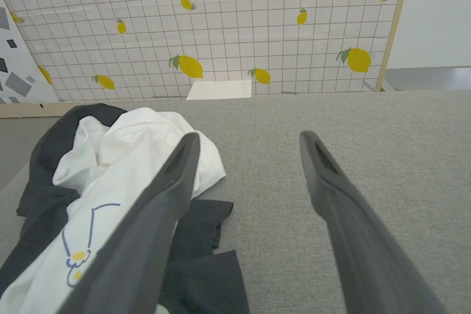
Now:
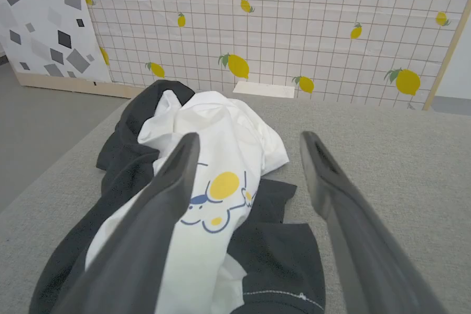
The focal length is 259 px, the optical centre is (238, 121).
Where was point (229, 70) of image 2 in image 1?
[182, 72]
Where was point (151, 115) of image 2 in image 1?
[70, 148]
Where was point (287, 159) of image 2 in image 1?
[223, 173]
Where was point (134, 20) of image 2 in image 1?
[70, 33]
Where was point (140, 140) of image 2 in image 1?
[55, 181]
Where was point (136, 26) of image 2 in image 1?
[74, 39]
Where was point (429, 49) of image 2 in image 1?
[374, 25]
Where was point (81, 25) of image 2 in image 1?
[13, 46]
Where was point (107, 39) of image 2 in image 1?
[45, 56]
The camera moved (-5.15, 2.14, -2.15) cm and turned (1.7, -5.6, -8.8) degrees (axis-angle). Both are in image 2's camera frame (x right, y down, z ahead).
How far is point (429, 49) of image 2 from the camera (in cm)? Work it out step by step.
Same point in image 1: (374, 25)
Lens distortion: too large to triangulate
Depth by eye ≈ 80.5 cm
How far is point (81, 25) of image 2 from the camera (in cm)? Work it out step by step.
Same point in image 1: (13, 46)
Lens distortion: too large to triangulate
Depth by eye ≈ 102.5 cm
